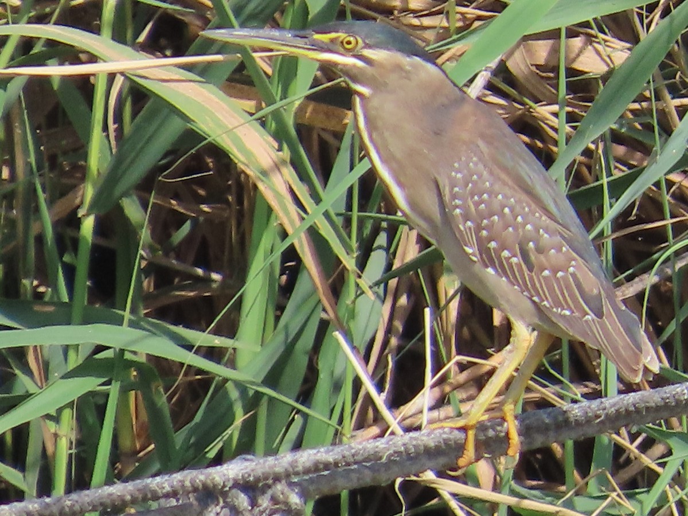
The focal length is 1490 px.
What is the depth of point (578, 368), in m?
0.86
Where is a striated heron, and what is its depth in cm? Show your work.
Pixel: (474, 203)
Edge pixels: (333, 24), (629, 379)
Size in pixels = √((629 − 333)² + (379 − 24)²) = 462 px
Actual size ≈ 22.5 cm
Distance from the camera = focal length × actual size ÷ size in pixels = 1490 × 22.5 ÷ 462 = 72.6 cm
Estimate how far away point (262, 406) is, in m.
0.68
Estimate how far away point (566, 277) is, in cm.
73.1
